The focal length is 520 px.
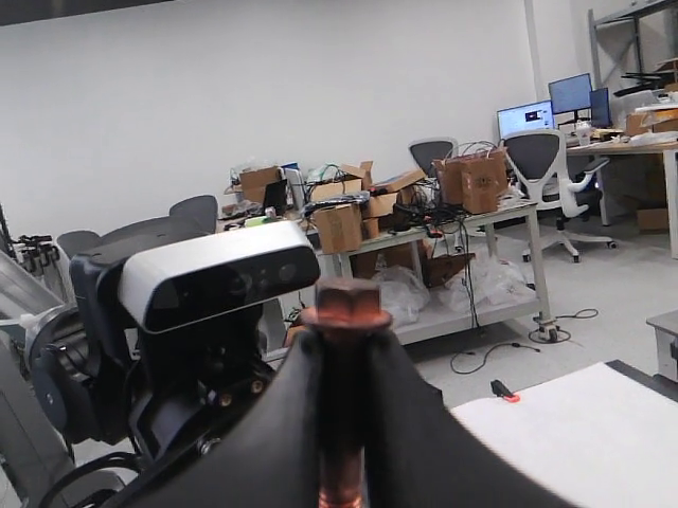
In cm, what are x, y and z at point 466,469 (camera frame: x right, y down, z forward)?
(1.6, 3.2, 6.9)

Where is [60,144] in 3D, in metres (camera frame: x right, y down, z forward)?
(-1.925, -0.590, 3.562)

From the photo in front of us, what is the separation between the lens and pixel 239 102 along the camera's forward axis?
380.7 cm

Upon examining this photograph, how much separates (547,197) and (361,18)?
190.8cm

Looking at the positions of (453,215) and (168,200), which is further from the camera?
(168,200)

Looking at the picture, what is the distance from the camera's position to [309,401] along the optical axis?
0.09 meters

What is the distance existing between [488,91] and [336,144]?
53.68 inches

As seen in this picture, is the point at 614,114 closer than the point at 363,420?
No

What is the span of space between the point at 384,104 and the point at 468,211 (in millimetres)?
1793

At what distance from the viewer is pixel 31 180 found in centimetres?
355.0

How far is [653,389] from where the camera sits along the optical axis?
71.5 cm

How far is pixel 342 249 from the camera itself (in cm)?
232.7

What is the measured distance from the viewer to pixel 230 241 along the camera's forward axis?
18.7 cm

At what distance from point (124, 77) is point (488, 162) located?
101.55 inches

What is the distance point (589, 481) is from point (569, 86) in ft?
14.25

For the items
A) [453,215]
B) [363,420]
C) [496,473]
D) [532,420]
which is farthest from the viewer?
[453,215]

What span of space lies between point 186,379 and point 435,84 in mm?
4232

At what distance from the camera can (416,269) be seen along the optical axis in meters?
3.04

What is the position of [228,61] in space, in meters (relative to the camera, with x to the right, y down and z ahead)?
(-0.831, -1.220, 3.754)

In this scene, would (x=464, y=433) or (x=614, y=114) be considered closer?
(x=464, y=433)

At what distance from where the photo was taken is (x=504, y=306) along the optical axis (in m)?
2.54

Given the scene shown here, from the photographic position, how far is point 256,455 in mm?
72

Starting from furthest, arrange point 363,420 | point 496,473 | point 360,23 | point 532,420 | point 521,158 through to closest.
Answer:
point 360,23 > point 521,158 > point 532,420 > point 363,420 > point 496,473
